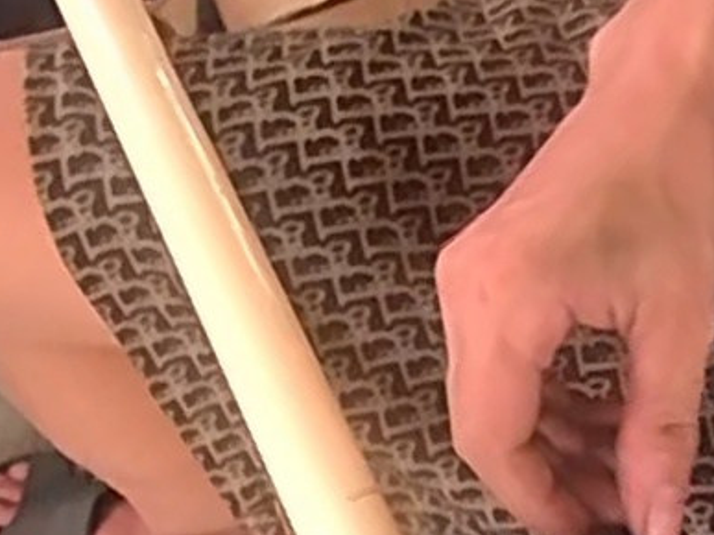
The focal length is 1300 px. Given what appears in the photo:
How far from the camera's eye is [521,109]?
1.499 feet

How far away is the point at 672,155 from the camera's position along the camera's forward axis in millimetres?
344

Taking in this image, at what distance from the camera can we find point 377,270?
457mm

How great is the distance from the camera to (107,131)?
451 mm

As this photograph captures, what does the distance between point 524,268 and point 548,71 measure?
14.9 centimetres

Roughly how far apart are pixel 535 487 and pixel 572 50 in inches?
7.46

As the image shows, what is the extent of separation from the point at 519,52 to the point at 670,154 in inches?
5.46

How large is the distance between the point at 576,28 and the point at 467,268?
0.584 ft

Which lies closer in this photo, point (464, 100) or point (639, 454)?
point (639, 454)

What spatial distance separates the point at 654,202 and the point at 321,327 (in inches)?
6.07

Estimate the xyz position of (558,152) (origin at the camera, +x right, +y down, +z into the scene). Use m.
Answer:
(0.056, -0.032, 0.361)

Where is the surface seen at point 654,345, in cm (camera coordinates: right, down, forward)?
(7.9, 2.1, 34.4)

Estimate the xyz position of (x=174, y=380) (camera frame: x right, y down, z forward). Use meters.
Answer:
(-0.067, 0.041, 0.484)

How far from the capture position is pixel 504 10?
1.623ft

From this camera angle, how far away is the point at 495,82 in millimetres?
461

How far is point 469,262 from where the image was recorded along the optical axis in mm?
347

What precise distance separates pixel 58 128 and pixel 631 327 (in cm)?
21.3

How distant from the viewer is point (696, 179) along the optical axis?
0.344 m

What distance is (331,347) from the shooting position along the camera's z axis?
1.508 feet
